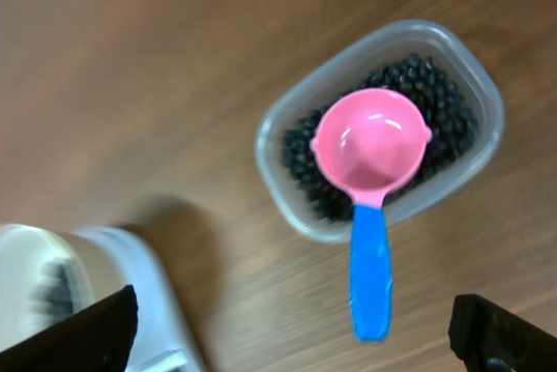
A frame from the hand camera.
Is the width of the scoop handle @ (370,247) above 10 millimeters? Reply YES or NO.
YES

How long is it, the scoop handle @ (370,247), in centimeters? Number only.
8.1

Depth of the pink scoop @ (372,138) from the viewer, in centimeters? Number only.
25.1

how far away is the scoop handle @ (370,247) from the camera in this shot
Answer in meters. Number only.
0.211

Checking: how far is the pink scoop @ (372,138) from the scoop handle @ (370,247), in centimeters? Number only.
8.5

